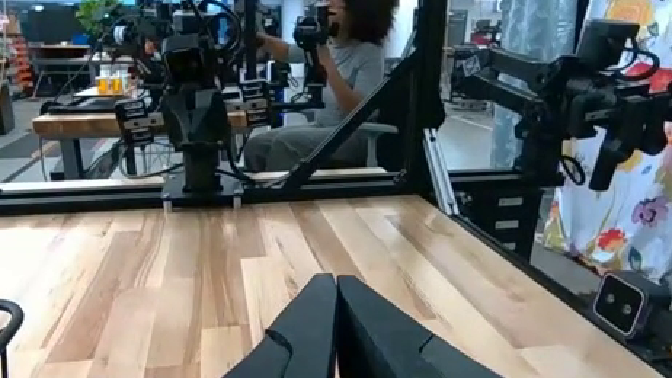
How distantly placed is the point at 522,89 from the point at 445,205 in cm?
33.3

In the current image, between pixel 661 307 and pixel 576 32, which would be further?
pixel 576 32

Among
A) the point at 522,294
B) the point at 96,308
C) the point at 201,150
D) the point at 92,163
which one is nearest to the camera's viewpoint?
the point at 96,308

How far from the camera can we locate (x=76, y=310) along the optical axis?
430 mm

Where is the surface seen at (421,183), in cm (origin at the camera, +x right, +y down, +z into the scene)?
(13.9, -0.7, 79.5)

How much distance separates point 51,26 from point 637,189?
4828mm

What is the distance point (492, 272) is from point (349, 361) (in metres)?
0.49

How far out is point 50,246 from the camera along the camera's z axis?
1.843ft

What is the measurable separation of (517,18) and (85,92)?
7.697ft

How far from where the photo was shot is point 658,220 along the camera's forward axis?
7.385 ft

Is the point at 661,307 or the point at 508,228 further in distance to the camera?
the point at 508,228

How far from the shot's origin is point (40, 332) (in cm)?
39.4

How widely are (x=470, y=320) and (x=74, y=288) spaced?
1.315 ft

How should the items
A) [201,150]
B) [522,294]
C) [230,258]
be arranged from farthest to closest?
[201,150] → [230,258] → [522,294]

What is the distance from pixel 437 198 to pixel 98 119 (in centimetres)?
129.1

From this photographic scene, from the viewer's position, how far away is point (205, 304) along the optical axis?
451 mm

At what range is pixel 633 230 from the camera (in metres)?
2.37

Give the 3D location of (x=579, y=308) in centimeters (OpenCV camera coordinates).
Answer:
(24.0, 11.9, 47.6)

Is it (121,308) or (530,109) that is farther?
(530,109)

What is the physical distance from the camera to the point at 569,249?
273.7 centimetres

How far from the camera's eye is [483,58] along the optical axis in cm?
96.7

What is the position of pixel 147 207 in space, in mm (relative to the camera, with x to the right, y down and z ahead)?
(-292, 28, 707)

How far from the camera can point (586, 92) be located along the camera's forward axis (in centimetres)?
75.5
